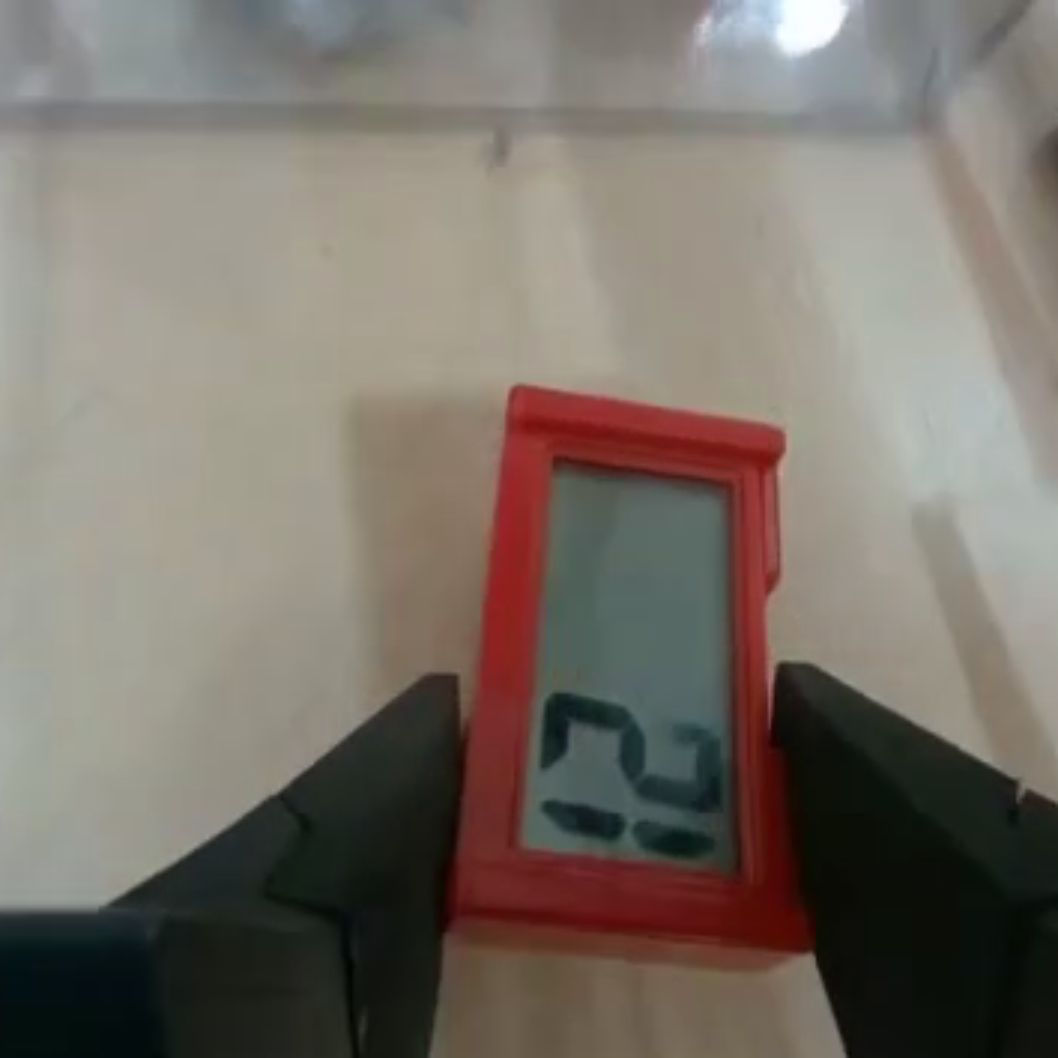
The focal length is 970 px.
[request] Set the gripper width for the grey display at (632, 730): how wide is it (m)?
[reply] around 0.021 m
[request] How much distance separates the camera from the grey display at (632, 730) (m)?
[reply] around 0.100 m
